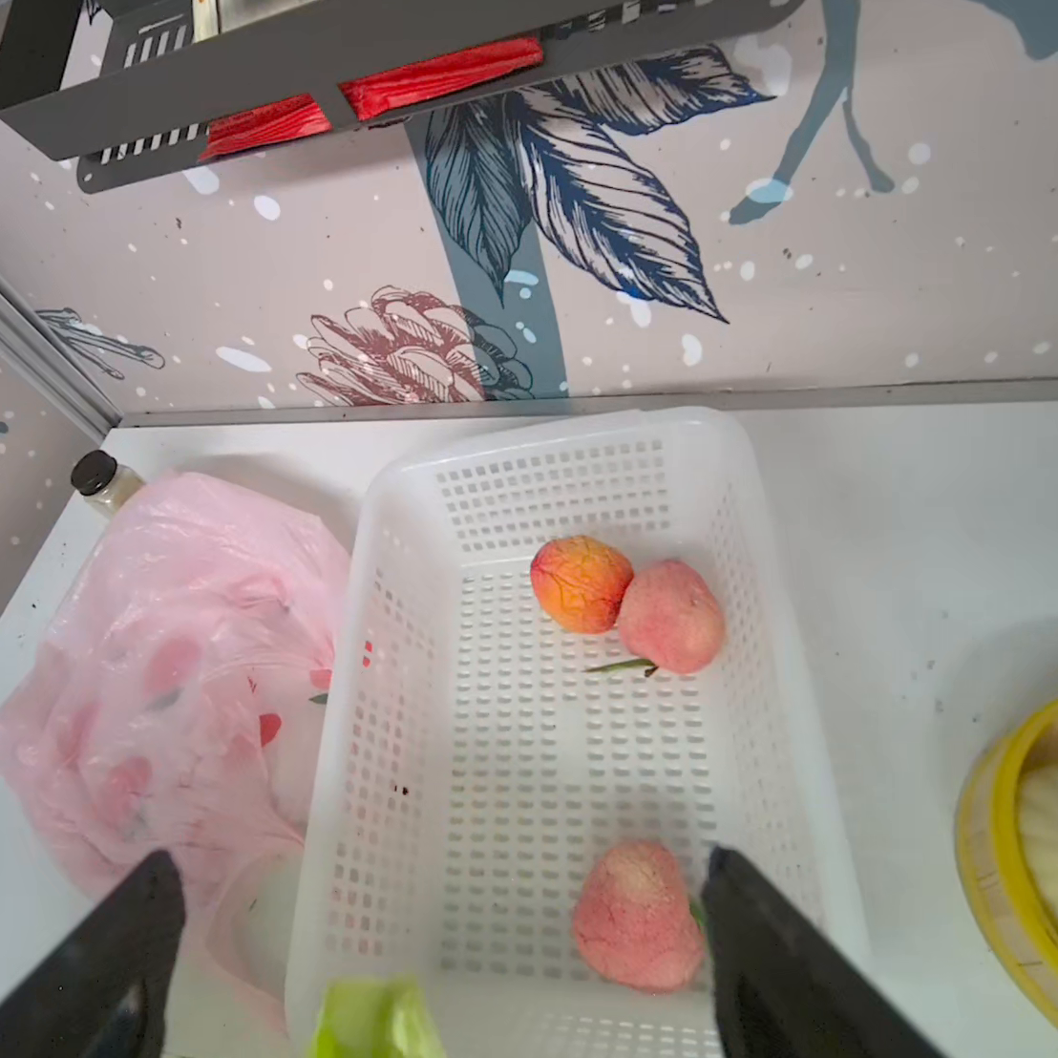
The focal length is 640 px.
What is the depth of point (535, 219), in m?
0.519
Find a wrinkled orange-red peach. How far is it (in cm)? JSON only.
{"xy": [640, 941], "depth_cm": 31.7}
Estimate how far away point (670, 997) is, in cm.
34.2
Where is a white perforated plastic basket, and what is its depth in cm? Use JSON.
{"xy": [500, 762], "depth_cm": 44.6}
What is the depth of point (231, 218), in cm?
59.0
